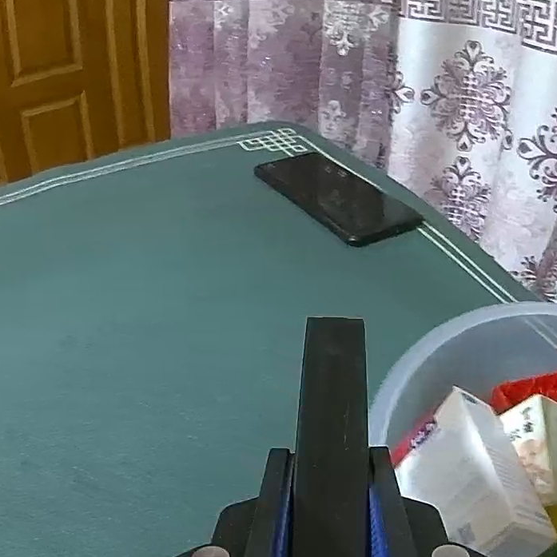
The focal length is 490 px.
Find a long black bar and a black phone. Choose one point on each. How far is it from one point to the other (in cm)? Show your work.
Long black bar: pixel (332, 469), depth ≈ 10.7 cm
Black phone: pixel (355, 209), depth ≈ 40.2 cm
Difference in the image plane ≈ 13.9 cm
Depth difference = 40.2 - 10.7 = 29.5 cm
Straight-line distance = √(difference in the image plane² + depth difference²) = √(13.9² + 29.5²) = 32.6 cm
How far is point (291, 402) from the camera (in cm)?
26.0
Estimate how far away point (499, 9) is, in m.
0.46
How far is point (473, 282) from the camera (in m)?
0.35
